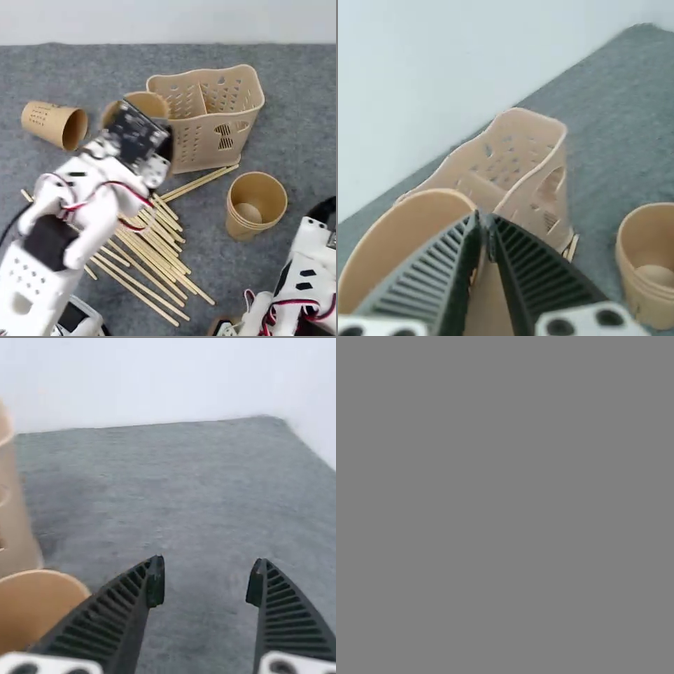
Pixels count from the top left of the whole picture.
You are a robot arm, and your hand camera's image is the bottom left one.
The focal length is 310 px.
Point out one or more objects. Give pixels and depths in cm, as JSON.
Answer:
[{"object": "white wall", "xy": [170, 374], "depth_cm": 52.0}]

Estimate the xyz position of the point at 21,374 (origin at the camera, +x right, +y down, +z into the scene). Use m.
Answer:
(-0.198, -0.178, 0.445)

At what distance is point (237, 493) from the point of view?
458 mm

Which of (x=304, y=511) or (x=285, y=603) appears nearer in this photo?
(x=285, y=603)

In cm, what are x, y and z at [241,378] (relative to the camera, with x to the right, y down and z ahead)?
(13.4, -23.4, 57.3)

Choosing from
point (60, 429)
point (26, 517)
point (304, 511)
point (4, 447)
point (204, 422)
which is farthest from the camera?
point (204, 422)

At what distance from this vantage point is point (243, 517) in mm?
423

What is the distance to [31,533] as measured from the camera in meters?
0.29

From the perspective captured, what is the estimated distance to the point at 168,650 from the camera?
287 millimetres

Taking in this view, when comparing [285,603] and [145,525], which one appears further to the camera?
[145,525]

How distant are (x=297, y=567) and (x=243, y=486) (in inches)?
5.91

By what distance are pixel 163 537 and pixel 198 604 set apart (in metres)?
0.09

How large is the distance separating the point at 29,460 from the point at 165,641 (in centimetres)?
31.0

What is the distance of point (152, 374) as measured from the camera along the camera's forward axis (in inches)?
20.05

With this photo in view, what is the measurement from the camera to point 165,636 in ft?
0.97

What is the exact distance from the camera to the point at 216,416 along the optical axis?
61.1 cm

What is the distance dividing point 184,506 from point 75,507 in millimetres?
138

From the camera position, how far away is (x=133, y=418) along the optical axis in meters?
0.55
